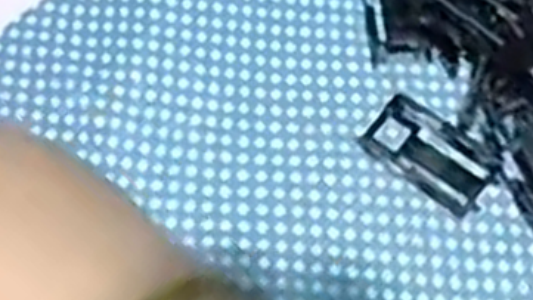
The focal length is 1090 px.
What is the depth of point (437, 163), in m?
0.317
